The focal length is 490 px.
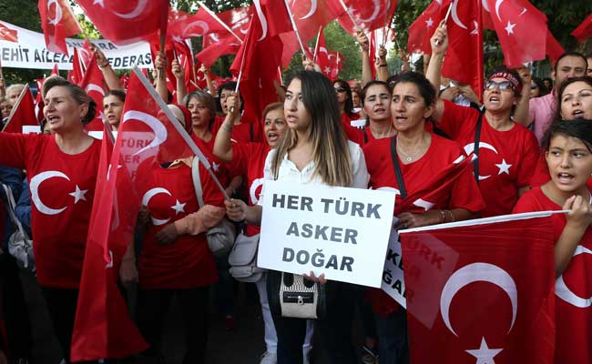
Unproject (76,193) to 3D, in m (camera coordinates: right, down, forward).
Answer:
(-1.40, 0.07, 3.09)

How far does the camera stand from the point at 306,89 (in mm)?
2650

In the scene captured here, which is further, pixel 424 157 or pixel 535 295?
pixel 424 157

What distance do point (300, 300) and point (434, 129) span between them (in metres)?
1.72

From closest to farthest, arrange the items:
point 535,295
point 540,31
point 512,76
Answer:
point 535,295 → point 512,76 → point 540,31

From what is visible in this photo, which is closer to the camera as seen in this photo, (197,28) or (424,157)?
(424,157)

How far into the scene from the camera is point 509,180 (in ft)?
11.4

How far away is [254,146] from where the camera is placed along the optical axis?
3746 mm

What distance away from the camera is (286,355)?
9.17 ft

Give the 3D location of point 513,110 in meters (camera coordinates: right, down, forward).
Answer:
(1.83, -0.60, 4.08)

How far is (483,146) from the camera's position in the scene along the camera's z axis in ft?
11.5

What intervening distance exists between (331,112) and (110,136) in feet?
4.28

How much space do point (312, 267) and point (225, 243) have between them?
3.24 feet

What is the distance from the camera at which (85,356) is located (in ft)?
8.43

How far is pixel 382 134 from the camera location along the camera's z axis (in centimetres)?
404

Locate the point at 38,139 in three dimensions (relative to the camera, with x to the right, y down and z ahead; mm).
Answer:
(-1705, -281, 3217)

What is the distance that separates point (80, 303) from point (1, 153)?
1188mm

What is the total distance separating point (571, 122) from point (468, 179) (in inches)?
23.3

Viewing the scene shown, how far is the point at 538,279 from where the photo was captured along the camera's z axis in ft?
7.64

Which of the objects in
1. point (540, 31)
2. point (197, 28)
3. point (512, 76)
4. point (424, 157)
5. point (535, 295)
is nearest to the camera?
point (535, 295)

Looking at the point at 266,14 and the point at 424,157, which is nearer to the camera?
the point at 424,157

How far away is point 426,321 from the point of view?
2377 millimetres

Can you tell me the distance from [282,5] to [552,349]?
342cm
